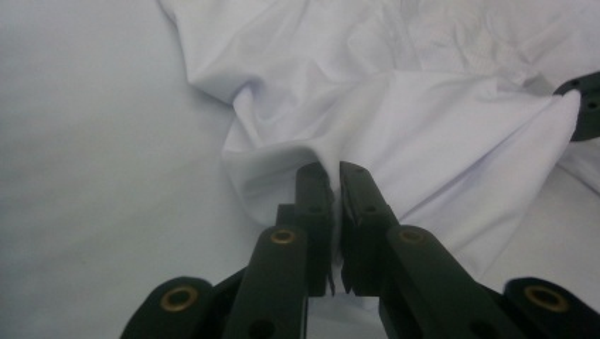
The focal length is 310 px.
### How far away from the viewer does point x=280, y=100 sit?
158 millimetres

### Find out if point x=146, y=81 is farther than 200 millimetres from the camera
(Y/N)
N

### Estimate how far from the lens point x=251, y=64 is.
162 millimetres

